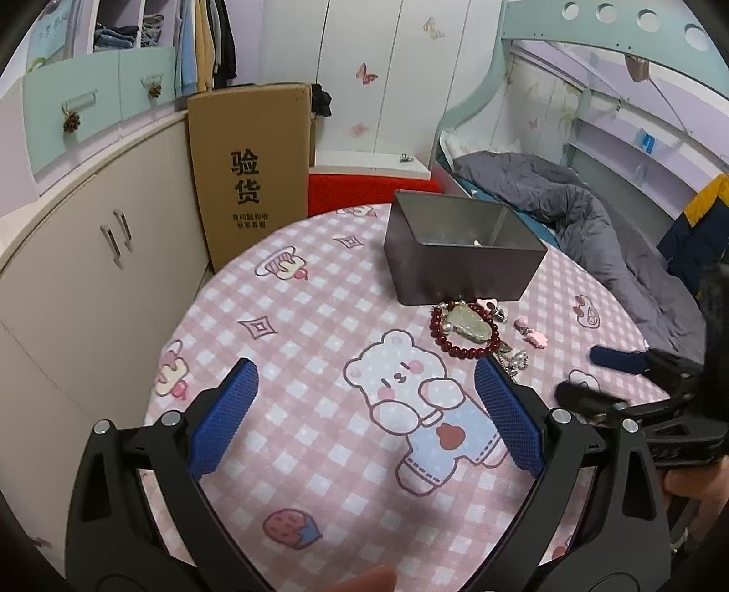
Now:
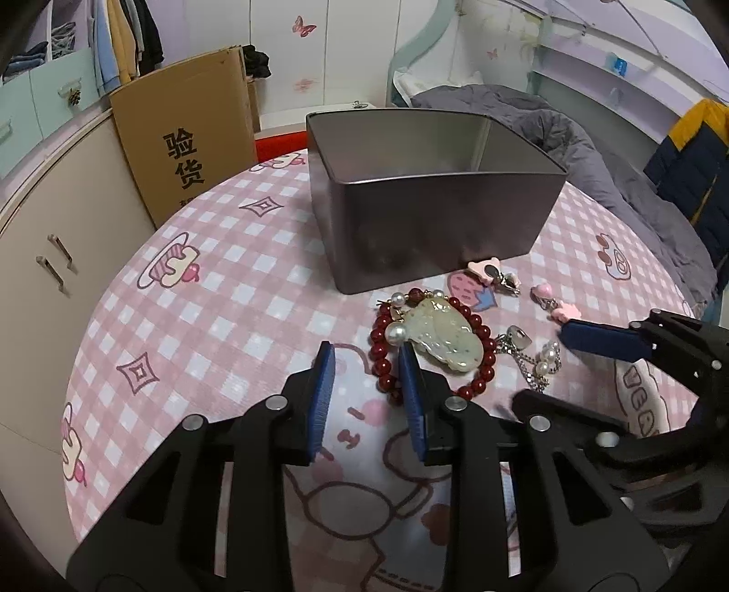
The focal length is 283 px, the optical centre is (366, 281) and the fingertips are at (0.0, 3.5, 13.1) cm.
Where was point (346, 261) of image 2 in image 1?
[411, 286]
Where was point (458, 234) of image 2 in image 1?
[475, 282]
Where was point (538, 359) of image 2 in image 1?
[512, 359]
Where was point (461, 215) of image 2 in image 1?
[479, 271]
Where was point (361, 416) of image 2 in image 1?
[407, 367]
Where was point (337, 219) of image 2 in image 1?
[413, 262]
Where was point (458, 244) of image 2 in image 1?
[473, 287]
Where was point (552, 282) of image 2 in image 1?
[531, 319]
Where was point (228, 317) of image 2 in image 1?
[330, 305]
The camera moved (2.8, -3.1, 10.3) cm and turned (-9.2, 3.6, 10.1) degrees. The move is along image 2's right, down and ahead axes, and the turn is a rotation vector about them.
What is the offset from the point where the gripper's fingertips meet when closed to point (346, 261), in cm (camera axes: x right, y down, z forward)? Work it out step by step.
In image 1: (411, 286)
Lens distortion: small
Corrected for the turn = (411, 286) rotated by (9.2, -3.6, -10.1) degrees = (390, 234)
Disparity in x = 390 - 346 = 44 px
Pixels from centre = 390 - 366 = 24 px
Depth = (focal length * move right - pixels from centre * move ahead) / disparity = (283 * 2.8 - 24 * 10.3) / 44 = (792.4 - 247.2) / 44 = 545.2 / 44 = 12.4 cm
Right of the camera = (x - centre x) * depth / focal length = (346 - 366) * 12.4 / 283 = -0.9 cm
Down from the camera = (y - centre y) * depth / focal length = (261 - 281) * 12.4 / 283 = -0.9 cm
Offset = (right, down, depth) - fingertips = (-0.9, -0.9, 12.4) - (0.0, 3.5, 13.1) = (-0.9, -4.4, -0.7) cm
Would closing now pinch that exact spot? no
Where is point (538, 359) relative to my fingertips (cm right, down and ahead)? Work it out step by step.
In image 1: (512, 359)
Lens distortion: noticeable, but triangulation still works here
Corrected for the turn = (512, 359) rotated by (9.2, -3.6, -10.1) degrees = (494, 287)
Disparity in y = 287 - 359 = -72 px
Pixels from centre = 287 - 281 = 6 px
Depth = (focal length * move down - pixels from centre * move ahead) / disparity = (283 * (-3.1) - 6 * 10.3) / (-72) = (-877.3 - 61.8) / (-72) = -939.1 / (-72) = 13.0 cm
Right of the camera: about 9.5 cm
Down from the camera: about 4.3 cm
Offset = (right, down, depth) - fingertips = (9.5, 4.3, 13.0) - (0.0, 3.5, 13.1) = (9.5, 0.8, -0.1) cm
Would closing now pinch that exact spot? no
